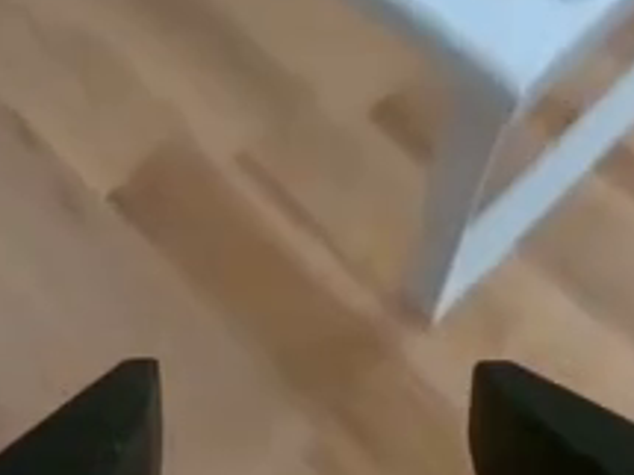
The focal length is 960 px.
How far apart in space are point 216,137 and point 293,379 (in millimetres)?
98

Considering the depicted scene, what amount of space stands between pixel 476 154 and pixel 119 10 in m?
0.214

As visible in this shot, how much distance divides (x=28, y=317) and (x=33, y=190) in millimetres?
50

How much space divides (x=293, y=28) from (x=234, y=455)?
0.562 ft

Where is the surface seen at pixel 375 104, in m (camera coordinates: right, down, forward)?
(0.022, -0.051, 0.369)

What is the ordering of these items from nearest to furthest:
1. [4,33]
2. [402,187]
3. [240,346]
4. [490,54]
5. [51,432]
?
[51,432], [490,54], [240,346], [402,187], [4,33]

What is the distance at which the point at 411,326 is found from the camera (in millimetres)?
335

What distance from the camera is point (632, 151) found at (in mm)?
362

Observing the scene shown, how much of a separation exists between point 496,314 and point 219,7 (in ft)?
0.542

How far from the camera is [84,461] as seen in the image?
7.7 centimetres

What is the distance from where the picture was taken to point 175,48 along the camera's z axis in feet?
1.239

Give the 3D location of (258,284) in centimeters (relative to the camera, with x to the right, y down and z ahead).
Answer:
(-2.2, 1.7, 33.9)

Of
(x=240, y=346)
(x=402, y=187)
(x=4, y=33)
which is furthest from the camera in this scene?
(x=4, y=33)

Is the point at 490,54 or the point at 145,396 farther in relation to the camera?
the point at 490,54

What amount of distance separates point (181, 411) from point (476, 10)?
0.180 meters

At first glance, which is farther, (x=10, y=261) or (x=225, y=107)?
(x=225, y=107)

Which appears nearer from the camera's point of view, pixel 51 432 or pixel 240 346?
pixel 51 432

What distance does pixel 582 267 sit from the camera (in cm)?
34.4

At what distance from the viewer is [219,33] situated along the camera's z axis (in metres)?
0.381

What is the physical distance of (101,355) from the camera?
327 millimetres

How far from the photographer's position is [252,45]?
379mm

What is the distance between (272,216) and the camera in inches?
13.76

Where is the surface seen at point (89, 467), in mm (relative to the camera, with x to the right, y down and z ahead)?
(-18, 18, 75)
